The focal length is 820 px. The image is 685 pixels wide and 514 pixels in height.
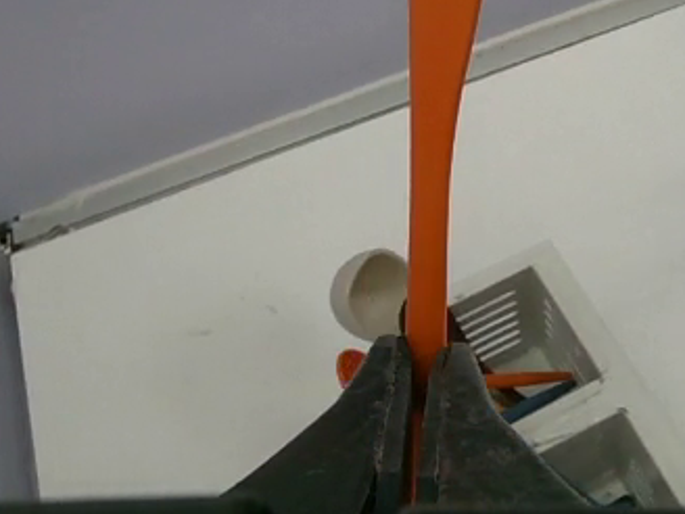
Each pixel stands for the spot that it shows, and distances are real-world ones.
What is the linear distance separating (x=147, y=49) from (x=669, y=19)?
42.5 cm

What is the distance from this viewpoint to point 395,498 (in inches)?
3.10

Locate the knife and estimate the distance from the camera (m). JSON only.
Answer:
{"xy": [437, 59], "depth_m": 0.132}

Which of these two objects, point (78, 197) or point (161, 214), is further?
point (78, 197)

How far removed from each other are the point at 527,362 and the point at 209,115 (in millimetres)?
343

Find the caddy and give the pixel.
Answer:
(562,364)

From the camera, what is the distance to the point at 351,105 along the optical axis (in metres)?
0.705

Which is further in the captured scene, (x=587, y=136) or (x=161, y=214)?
(x=161, y=214)

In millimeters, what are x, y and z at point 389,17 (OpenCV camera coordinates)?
(39, -194, 663)

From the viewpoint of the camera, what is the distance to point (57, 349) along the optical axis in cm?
62.6

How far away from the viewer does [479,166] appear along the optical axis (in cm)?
63.1

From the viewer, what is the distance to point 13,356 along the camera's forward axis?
2.169 feet

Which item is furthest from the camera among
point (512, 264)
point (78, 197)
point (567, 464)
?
point (78, 197)

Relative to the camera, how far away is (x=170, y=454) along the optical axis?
56.4 cm

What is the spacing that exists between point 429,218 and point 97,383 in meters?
0.509

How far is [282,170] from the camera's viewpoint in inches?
26.39

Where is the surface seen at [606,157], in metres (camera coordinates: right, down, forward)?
(0.204, -0.077, 0.609)

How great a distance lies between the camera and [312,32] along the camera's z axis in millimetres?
654

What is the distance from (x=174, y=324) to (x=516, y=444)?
543 millimetres
